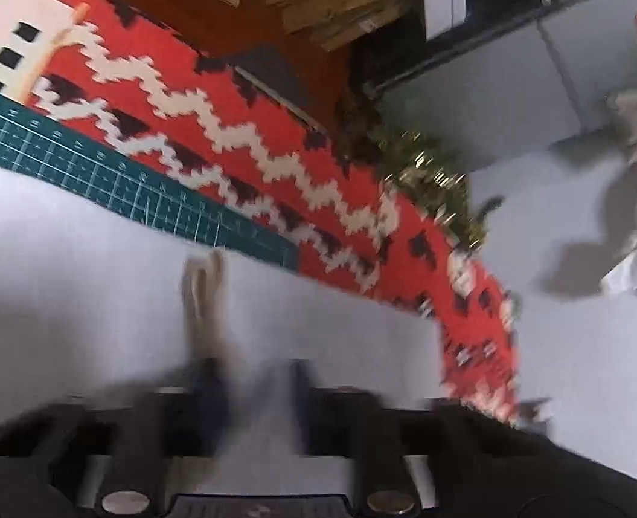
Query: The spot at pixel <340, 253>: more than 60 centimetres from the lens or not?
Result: no
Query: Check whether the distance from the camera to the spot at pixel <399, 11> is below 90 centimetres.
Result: no
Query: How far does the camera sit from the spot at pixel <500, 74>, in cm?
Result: Close to 118.1 centimetres.
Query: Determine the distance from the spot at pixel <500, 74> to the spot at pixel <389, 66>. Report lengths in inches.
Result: I'd say 13.8 inches.
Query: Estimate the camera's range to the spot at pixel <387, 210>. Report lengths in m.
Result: I'd estimate 0.313 metres.
